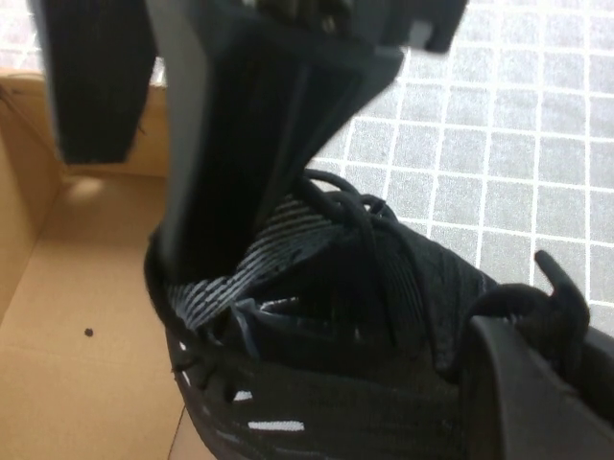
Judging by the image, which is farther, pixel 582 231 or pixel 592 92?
pixel 592 92

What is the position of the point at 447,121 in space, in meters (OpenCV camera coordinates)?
(0.126, -0.106, 0.508)

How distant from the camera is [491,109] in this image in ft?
1.664

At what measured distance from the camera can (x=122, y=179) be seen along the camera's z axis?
20.48 inches

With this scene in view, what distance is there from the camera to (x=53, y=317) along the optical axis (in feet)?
1.542

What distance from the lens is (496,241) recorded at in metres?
0.452

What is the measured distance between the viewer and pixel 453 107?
0.513m

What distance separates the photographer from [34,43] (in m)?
0.620

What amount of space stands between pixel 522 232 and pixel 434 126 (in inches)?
4.76

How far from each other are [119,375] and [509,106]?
15.34 inches

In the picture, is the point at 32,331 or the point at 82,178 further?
the point at 82,178

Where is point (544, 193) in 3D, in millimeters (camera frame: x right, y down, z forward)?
(192, -40, 465)

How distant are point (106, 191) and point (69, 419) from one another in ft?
0.643

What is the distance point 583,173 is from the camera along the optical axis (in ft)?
1.536

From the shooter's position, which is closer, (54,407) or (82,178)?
(54,407)

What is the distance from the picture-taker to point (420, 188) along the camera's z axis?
0.482 meters

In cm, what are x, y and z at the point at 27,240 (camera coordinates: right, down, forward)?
(-23.1, -0.2, 49.1)

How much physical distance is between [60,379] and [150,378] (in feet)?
0.230

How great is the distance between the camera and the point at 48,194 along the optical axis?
511 millimetres

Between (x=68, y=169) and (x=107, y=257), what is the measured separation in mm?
99

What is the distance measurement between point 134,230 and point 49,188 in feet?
0.288
